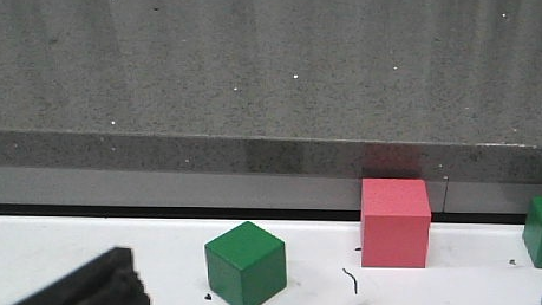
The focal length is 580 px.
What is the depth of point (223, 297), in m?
0.485
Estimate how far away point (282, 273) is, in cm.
49.2
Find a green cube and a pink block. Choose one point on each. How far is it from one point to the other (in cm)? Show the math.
Green cube: at (246, 263), depth ≈ 45.8 cm
Pink block: at (396, 213), depth ≈ 50.0 cm
Difference across the image ≈ 12.7 cm
Depth difference = 50.0 - 45.8 = 4.2 cm
Total distance = √(difference across the image² + depth difference²) = √(12.7² + 4.2²) = 13.4 cm
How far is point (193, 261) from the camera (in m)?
0.529
